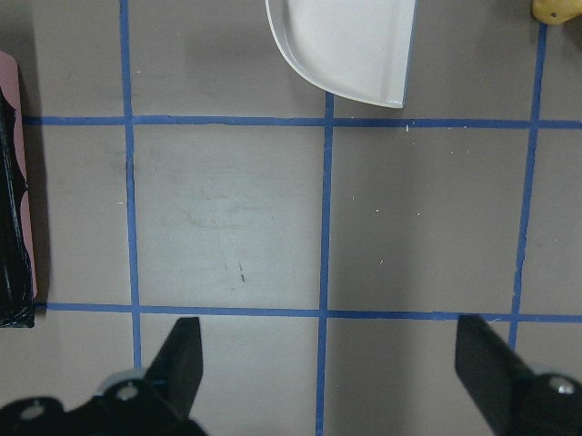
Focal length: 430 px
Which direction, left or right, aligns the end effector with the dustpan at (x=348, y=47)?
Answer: Right.
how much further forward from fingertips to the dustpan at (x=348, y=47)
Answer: Around 36.7 cm.
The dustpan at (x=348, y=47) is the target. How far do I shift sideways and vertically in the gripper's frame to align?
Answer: Right 3.8 cm, up 16.0 cm.
